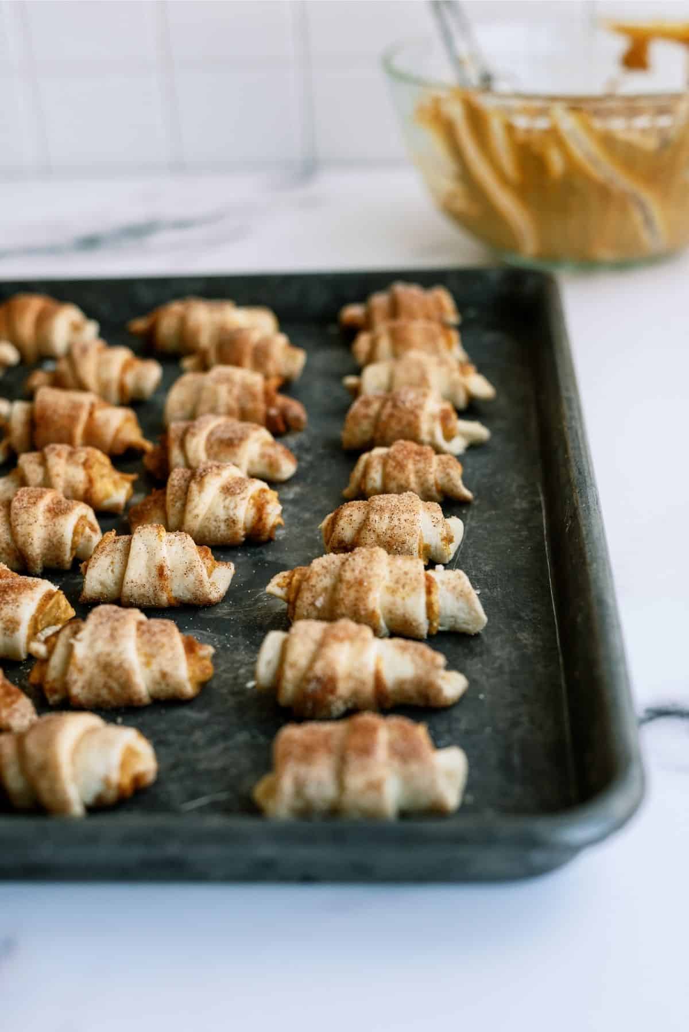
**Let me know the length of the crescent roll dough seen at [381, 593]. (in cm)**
8.3

